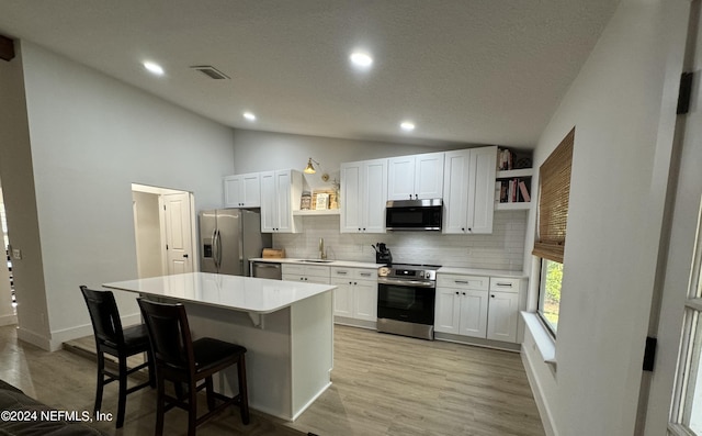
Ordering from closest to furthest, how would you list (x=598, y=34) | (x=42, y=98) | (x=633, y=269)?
(x=633, y=269)
(x=598, y=34)
(x=42, y=98)

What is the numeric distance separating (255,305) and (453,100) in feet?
7.44

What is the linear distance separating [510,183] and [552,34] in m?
2.20

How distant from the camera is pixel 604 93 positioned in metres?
1.34

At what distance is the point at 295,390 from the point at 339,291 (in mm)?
2014

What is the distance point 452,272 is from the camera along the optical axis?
134 inches

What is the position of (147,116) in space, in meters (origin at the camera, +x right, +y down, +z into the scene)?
(-3.00, -1.49, 3.98)

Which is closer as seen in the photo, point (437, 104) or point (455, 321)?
point (437, 104)

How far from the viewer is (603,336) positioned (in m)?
1.18

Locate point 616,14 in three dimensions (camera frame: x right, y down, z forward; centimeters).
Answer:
(121, -93, 123)

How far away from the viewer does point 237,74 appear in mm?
2695

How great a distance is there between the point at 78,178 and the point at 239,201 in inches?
86.5

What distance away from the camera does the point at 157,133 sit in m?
4.11

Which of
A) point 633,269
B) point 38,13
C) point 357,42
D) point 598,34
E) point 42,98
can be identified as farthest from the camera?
point 42,98

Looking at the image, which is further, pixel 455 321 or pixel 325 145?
pixel 325 145

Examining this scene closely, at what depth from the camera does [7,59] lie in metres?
2.93

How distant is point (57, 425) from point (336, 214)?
12.6 feet

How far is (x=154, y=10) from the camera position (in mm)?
1983

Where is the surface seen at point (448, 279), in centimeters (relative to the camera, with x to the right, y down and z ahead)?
(123, 78, 343)

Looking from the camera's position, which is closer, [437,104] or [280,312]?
[280,312]

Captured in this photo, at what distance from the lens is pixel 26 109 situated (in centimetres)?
293

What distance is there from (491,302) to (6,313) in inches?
264

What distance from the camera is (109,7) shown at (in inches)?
81.2
